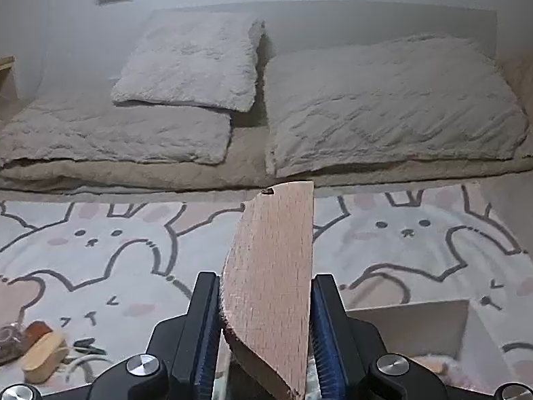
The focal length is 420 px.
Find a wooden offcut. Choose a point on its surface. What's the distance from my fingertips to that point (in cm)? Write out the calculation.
Where the fingertips would meet: at (270, 295), depth ≈ 12.9 cm
Wooden offcut: at (268, 265), depth ≈ 11.9 cm
Forward = object depth - fingertip depth = 11.9 - 12.9 = -1.0 cm
Right of the fingertips ≈ -0.1 cm
Down from the fingertips ≈ -1.2 cm
Straight-line distance = sqrt(forward^2 + right^2 + down^2) = sqrt((-1.0)^2 + (-0.1)^2 + (-1.2)^2) = 1.6 cm
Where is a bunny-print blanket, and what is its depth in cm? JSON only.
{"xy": [102, 271], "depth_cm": 68.7}
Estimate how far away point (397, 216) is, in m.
0.799
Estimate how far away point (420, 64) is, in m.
1.050
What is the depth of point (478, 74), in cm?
100.4
